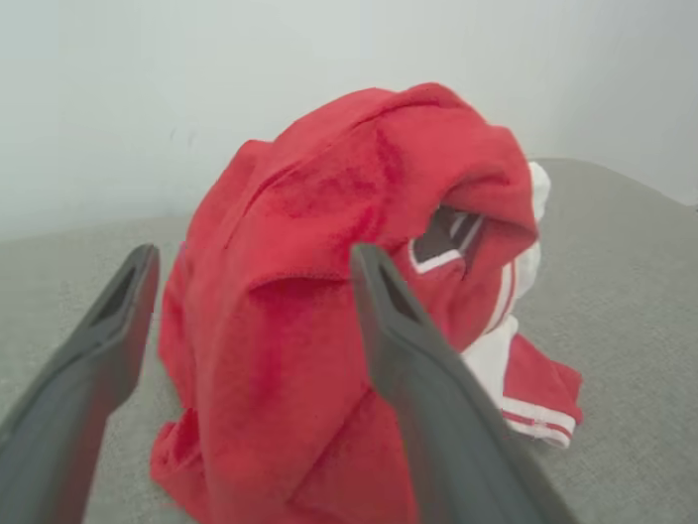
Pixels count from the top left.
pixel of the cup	Not in view
